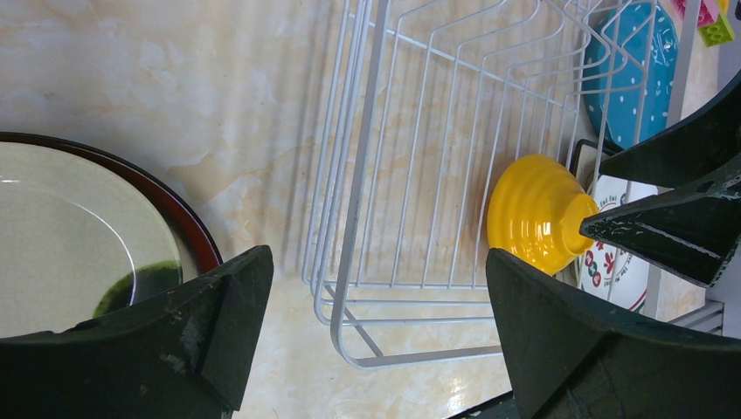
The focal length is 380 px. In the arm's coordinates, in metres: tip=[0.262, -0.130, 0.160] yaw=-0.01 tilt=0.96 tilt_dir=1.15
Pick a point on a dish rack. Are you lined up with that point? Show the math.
Dish rack: at (363, 157)
Where the gripper would land if lowered vertically: (345, 250)
Gap right in the picture: about 0.010 m
Gap up in the picture: about 0.043 m
Picture right, in the arm's axes = (cos(yaw), sin(yaw)) = (cos(-0.01), sin(-0.01)) = (1.000, -0.010)
Picture up, in the arm's axes = (-sin(yaw), cos(yaw)) = (0.010, 1.000)
Move = gap right * picture right + gap up * picture up = 0.010 * (1.000, -0.010) + 0.043 * (0.010, 1.000) = (0.010, 0.043) m
New position = tip + move = (0.262, -0.130) + (0.010, 0.043) = (0.272, -0.087) m
Length of the move = sqrt(0.010^2 + 0.043^2) = 0.044 m
Lined up (within 0.02 m)? 0.044 >= 0.02, so no
